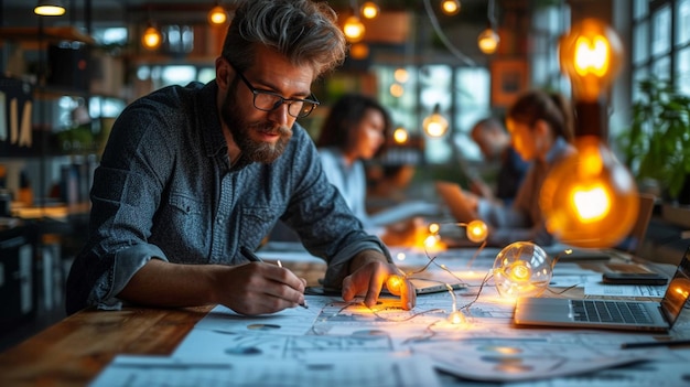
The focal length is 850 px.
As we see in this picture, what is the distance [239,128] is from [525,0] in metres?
6.90

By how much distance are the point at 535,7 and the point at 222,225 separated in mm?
6971

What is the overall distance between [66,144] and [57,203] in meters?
0.50

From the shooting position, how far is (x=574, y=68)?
1.83 metres

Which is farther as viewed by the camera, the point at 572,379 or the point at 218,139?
the point at 218,139

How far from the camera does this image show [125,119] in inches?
85.7

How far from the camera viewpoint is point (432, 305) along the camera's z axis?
2.04 metres

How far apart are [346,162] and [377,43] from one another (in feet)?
11.3

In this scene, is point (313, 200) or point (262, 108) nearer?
point (262, 108)

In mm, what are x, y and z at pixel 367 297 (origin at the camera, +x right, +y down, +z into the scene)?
(54, 249, 2043)

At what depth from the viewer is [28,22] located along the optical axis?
6609 millimetres

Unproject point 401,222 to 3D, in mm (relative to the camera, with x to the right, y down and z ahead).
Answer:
(365, 184, 5461)

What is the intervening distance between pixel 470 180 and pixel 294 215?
4874 millimetres

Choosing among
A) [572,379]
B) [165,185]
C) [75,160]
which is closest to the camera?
[572,379]

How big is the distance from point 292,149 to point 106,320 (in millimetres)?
1004

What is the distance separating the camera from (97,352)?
4.91ft

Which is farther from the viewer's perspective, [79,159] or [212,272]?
[79,159]

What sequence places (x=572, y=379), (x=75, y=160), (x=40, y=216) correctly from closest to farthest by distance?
1. (x=572, y=379)
2. (x=40, y=216)
3. (x=75, y=160)

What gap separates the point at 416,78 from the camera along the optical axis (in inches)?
369

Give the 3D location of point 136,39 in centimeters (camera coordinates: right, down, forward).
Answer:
(-217, -160, 882)

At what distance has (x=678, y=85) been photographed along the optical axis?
483 cm

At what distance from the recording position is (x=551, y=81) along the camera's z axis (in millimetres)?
8500

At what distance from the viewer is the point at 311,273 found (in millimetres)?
2666
